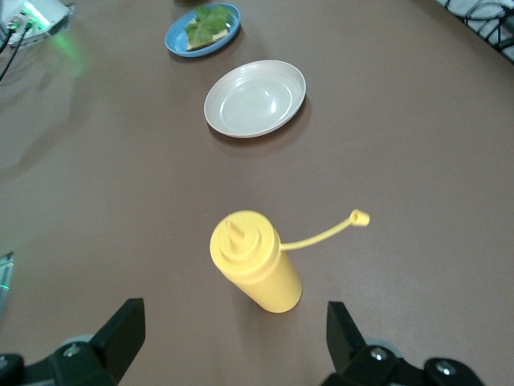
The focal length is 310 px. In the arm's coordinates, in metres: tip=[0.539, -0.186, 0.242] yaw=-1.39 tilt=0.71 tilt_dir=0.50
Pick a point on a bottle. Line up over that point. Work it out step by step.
Bottle: at (257, 261)
Going straight down, the gripper lands at: (304, 349)
Offset right in the image ≈ -0.012 m
Offset up in the image ≈ 0.053 m
Image right, in the arm's axes = (cos(yaw), sin(yaw)) = (cos(-1.39), sin(-1.39)) = (0.180, -0.984)
Image up, in the arm's axes = (-sin(yaw), cos(yaw)) = (0.984, 0.180)
Move = offset right * image right + offset up * image up = -0.012 * (0.180, -0.984) + 0.053 * (0.984, 0.180) = (0.050, 0.021) m
Target = tip + move = (0.539, -0.186) + (0.050, 0.021) = (0.589, -0.165) m
Length of the move = sqrt(0.050^2 + 0.021^2) = 0.054 m
Already lined up (within 0.02 m)? 0.054 >= 0.02, so no
